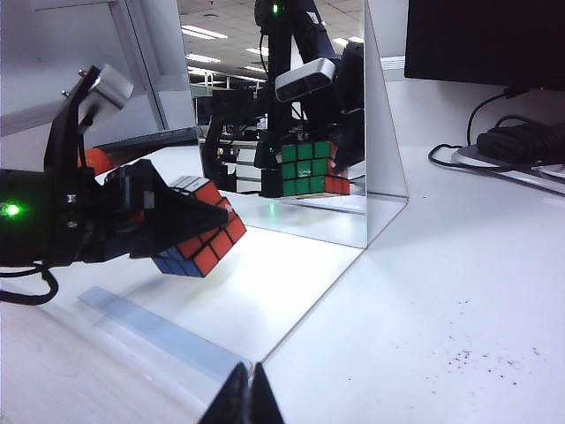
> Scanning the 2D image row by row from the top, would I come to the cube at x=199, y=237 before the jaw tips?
yes
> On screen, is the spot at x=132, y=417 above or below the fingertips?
below
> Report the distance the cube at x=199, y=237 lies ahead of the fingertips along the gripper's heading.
183mm
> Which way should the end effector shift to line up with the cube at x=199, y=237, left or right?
left
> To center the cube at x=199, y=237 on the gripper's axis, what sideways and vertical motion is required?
61mm to the left, then 93mm down
